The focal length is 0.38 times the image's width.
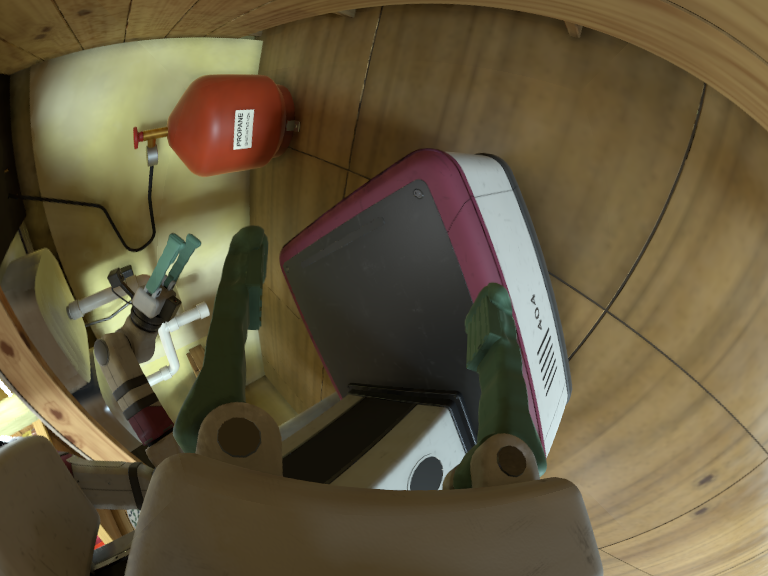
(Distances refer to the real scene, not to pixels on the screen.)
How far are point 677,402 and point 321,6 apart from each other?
978 mm

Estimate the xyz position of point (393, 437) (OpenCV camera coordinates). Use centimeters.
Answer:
(1.0, 16.4, 28.9)

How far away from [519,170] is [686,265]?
0.307 metres

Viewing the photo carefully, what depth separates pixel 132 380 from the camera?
30.4 centimetres

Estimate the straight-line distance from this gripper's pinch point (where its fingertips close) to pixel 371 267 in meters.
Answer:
0.204

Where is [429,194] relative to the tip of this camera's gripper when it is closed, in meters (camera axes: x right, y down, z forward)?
(0.046, -0.081, 0.118)

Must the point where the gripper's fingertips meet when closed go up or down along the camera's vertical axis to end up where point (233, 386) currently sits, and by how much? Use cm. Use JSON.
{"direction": "down", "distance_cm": 2.8}

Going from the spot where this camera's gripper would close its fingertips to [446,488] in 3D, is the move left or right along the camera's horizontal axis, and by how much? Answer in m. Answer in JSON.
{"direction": "right", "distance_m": 0.022}

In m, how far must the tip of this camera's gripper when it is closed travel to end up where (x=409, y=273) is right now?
0.171

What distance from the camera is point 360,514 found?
0.034 metres

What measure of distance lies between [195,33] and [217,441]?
1004 mm

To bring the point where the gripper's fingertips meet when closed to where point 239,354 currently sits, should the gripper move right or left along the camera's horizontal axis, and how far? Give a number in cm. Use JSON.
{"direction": "left", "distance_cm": 3.4}

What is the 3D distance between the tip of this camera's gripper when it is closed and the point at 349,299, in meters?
0.257

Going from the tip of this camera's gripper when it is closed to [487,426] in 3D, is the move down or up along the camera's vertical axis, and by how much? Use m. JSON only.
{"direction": "down", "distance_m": 0.049}

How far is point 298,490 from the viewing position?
35 millimetres

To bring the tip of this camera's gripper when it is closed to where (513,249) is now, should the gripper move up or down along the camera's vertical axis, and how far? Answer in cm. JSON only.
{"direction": "up", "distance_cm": 3.7}

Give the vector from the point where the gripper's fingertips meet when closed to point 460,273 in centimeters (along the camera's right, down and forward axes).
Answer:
(7.5, -0.9, 12.6)

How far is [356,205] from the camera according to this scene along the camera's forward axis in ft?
1.051

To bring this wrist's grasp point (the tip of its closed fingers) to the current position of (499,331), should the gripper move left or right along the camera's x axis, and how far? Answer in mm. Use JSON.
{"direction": "right", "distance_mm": 50}

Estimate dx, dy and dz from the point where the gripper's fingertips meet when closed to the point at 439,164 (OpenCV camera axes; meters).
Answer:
(0.054, -0.107, 0.105)
